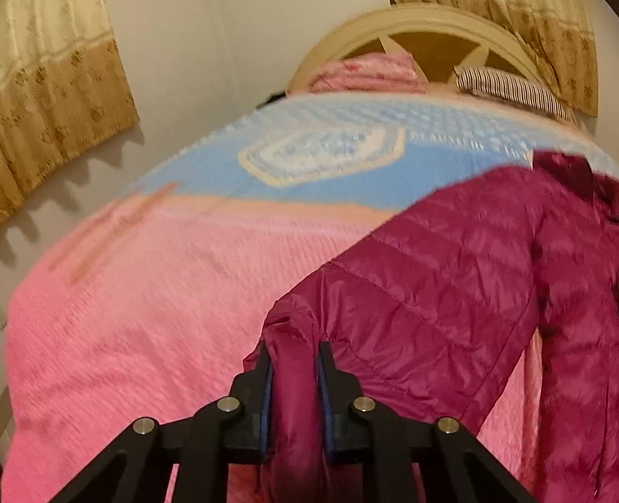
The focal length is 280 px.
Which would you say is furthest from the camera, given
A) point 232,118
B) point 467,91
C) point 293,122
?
point 232,118

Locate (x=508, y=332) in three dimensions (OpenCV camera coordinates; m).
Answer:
(0.123, 0.046, 0.134)

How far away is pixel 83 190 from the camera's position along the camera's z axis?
0.999 m

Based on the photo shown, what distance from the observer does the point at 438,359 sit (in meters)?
0.124

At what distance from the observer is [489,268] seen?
0.169 metres

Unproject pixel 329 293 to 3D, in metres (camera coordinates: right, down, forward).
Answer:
(0.011, 0.023, 0.154)

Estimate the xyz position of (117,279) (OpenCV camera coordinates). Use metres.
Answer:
(-0.217, 0.027, 0.260)

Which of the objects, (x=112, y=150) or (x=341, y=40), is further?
(x=341, y=40)

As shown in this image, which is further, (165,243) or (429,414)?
(165,243)

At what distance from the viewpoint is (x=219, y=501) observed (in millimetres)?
39

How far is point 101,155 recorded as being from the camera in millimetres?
1056

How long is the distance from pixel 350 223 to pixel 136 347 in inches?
9.21

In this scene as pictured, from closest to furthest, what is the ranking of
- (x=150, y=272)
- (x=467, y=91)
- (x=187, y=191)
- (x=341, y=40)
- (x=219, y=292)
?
(x=219, y=292), (x=150, y=272), (x=187, y=191), (x=467, y=91), (x=341, y=40)

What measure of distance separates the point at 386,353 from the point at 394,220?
0.399ft

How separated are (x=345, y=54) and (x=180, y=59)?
1.030m

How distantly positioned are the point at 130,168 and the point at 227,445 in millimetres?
1601

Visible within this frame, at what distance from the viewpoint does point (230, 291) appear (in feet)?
0.736

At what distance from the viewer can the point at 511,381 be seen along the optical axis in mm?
127

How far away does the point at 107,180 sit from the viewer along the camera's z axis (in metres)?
1.121

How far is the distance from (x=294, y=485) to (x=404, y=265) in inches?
5.65

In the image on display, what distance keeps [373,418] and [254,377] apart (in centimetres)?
4.2

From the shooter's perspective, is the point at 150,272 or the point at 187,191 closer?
the point at 150,272

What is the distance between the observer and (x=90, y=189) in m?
1.037
